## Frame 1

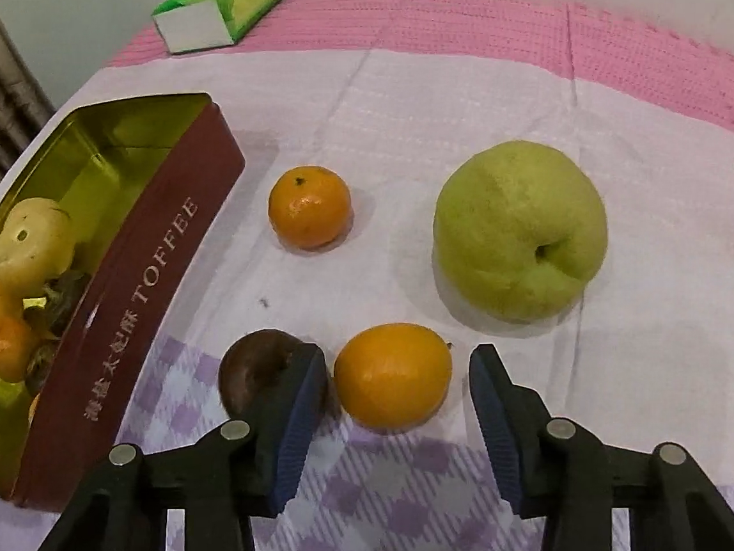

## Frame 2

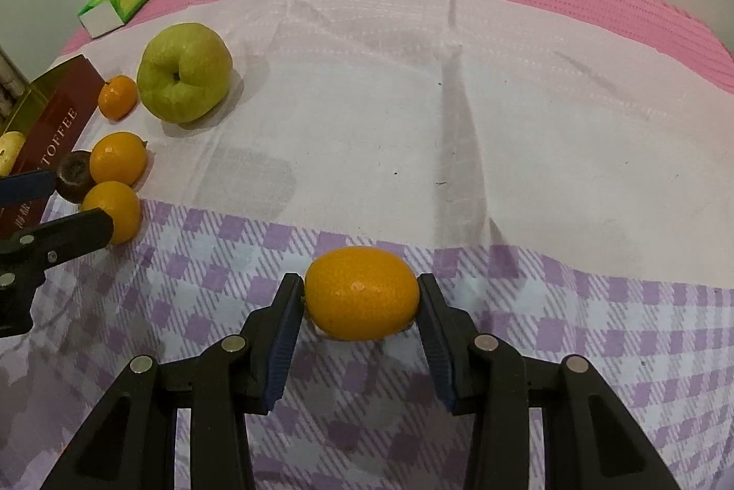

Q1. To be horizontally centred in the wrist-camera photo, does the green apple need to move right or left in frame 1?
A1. left

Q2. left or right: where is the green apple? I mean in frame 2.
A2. left

